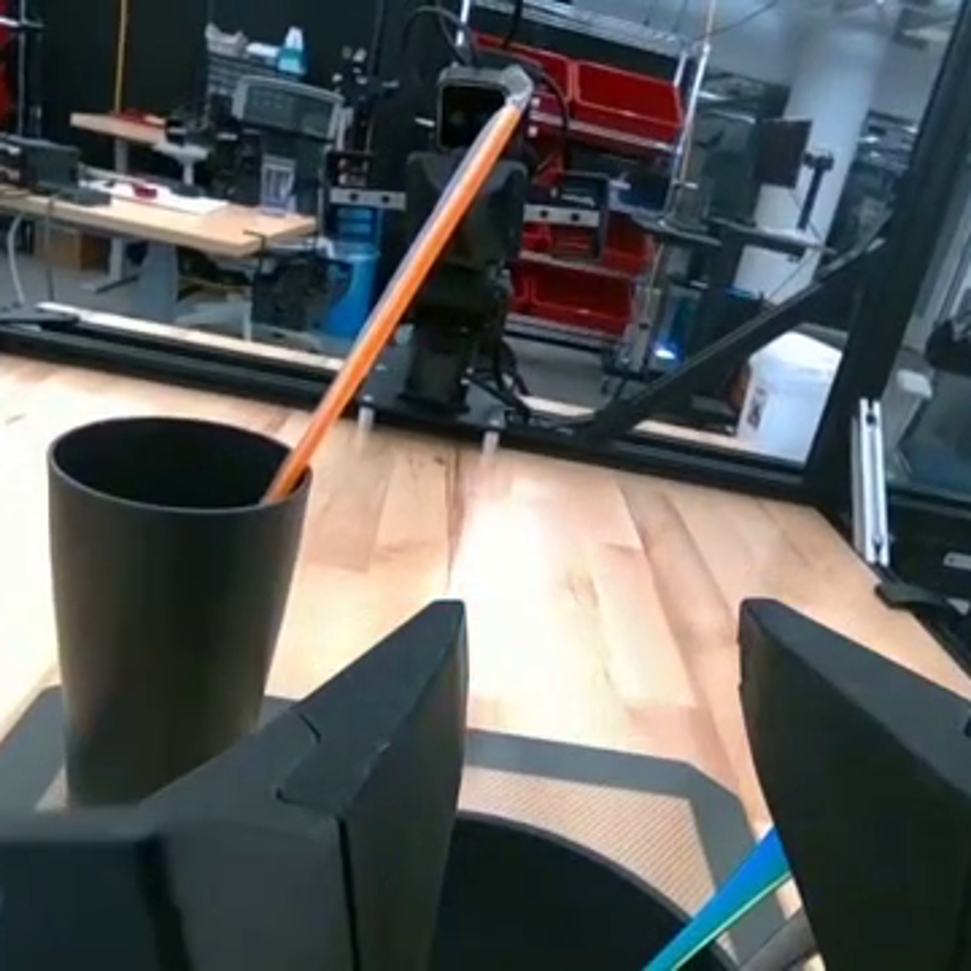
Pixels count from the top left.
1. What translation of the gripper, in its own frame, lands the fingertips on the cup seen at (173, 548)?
left 11.0 cm, down 4.2 cm, forward 12.7 cm
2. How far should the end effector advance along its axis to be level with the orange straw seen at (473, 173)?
about 19.4 cm
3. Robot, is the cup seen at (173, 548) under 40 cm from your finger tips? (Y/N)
Y
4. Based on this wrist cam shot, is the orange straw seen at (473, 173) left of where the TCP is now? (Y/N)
Y
